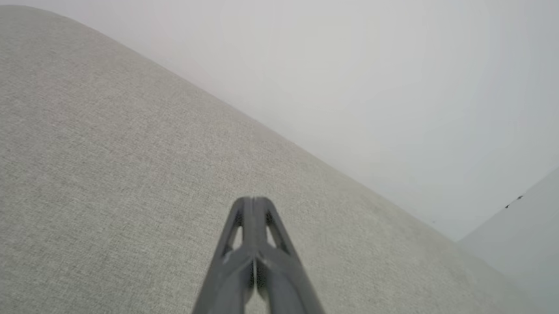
closer to camera (point (84, 134) vs point (362, 153)) = point (84, 134)
point (12, 221)-point (469, 107) closer to camera = point (12, 221)
point (423, 190) z distance from camera (centimeters) = 79.6
camera-to-point (161, 286) distance (centimeters) = 20.3
estimated depth of point (27, 98) (centimeters) = 25.8
Distance (point (12, 221), point (362, 153)) (centimeters) = 65.8
